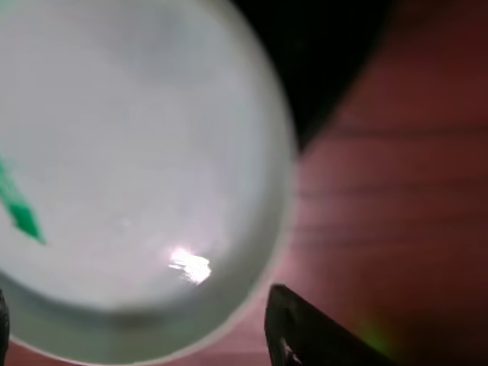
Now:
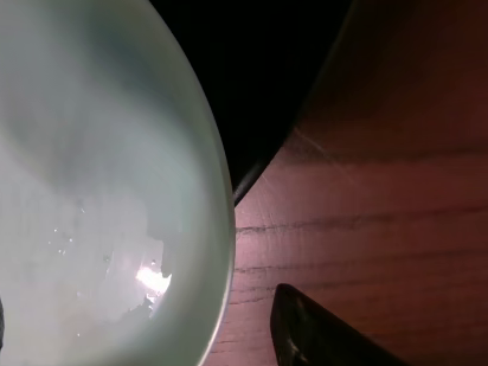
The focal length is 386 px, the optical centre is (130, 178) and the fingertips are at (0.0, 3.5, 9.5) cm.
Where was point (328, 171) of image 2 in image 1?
[368, 144]
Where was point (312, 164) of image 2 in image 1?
[356, 138]
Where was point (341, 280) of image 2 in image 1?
[376, 238]
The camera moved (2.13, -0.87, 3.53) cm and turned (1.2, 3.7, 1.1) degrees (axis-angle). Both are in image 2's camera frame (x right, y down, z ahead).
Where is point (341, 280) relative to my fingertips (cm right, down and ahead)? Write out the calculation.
In image 1: (376, 238)
Lens distortion: small
Corrected for the turn = (376, 238) rotated by (-1.2, -3.7, -1.1) degrees = (344, 240)
Parallax in y = 240 − 280 = -40 px
Pixels from centre = 240 − 178 = 62 px
Depth = (focal length × move down − pixels from centre × move ahead) ÷ parallax = (386 × (-0.87) − 62 × 3.53) ÷ (-40) = (-335.82 − 218.86) ÷ (-40) = -554.68 ÷ (-40) = 13.9 cm
Right of the camera = (x − centre x) × depth ÷ focal length = (341 − 130) × 13.9 ÷ 386 = 7.6 cm
Down from the camera = (y − centre y) × depth ÷ focal length = (280 − 178) × 13.9 ÷ 386 = 3.7 cm
From the fingertips = (right, down, depth) − fingertips = (7.6, 3.7, 13.9) − (0.0, 3.5, 9.5) = (7.6, 0.2, 4.4) cm
Between the fingers? no
